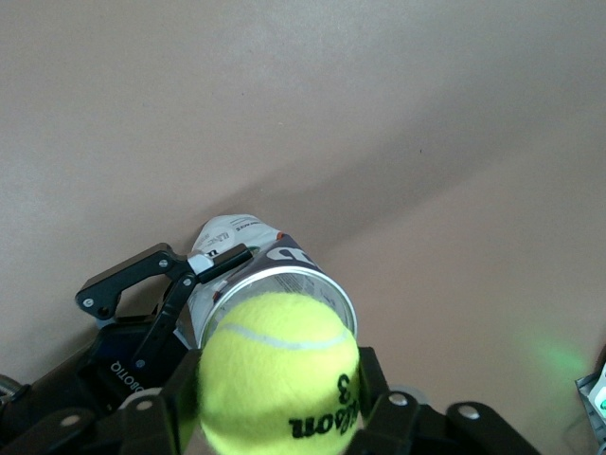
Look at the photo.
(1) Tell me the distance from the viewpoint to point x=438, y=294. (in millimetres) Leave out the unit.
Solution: 437
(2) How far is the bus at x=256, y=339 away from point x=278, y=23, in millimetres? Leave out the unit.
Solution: Not in the image
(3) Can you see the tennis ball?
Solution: Yes
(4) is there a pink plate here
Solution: No
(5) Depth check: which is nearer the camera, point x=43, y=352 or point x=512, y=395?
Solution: point x=43, y=352
